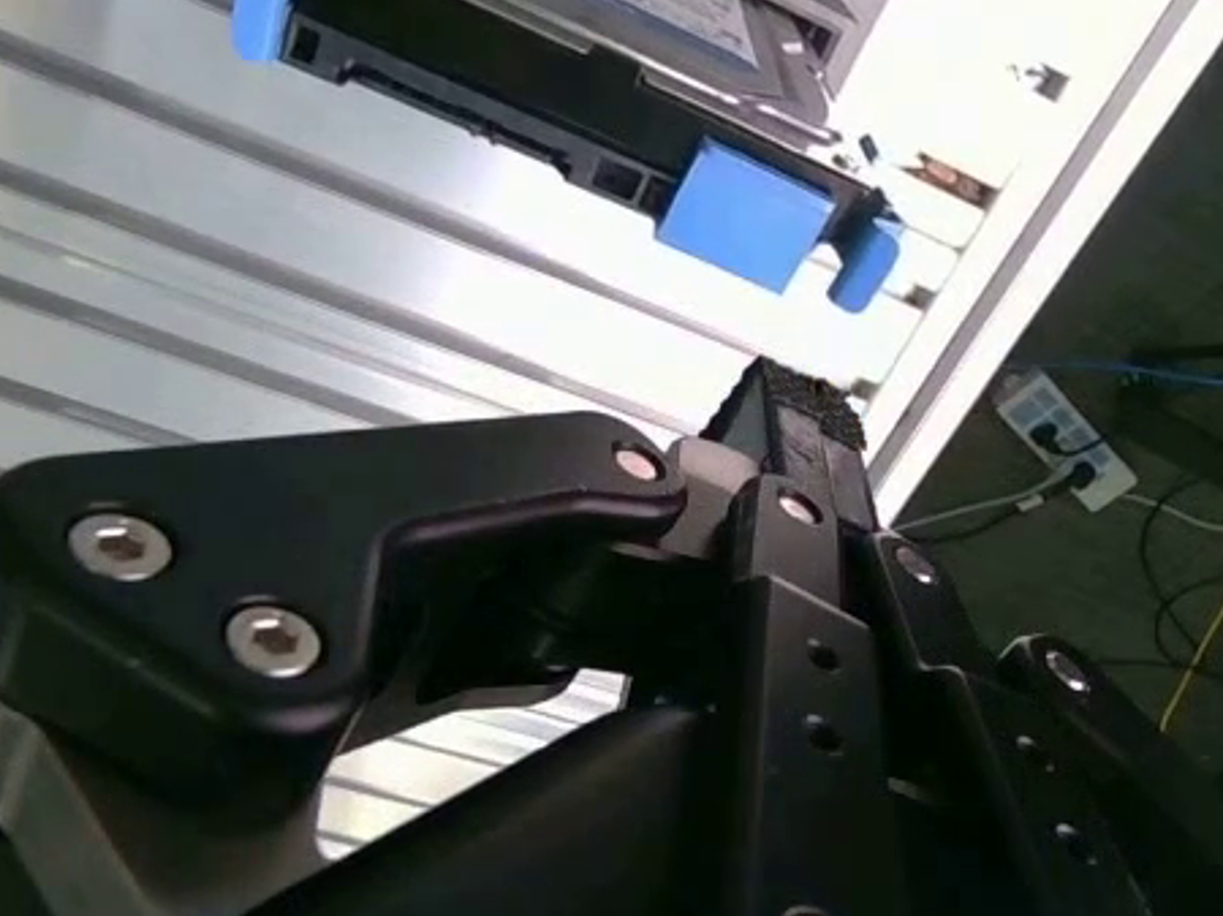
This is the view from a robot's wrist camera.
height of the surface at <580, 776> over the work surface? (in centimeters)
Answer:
Roughly 28.6 cm
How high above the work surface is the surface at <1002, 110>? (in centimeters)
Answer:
Roughly 0.0 cm
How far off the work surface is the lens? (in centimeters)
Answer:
Roughly 34.1 cm
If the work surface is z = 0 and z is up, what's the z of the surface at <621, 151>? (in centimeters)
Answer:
Roughly 15.5 cm
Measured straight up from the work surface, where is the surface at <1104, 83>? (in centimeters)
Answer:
Roughly 0.0 cm
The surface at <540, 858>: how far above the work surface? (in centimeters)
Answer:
Roughly 29.5 cm
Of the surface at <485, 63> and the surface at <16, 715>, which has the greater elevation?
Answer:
The surface at <16, 715>
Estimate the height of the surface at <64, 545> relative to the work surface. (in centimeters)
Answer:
Roughly 28.2 cm
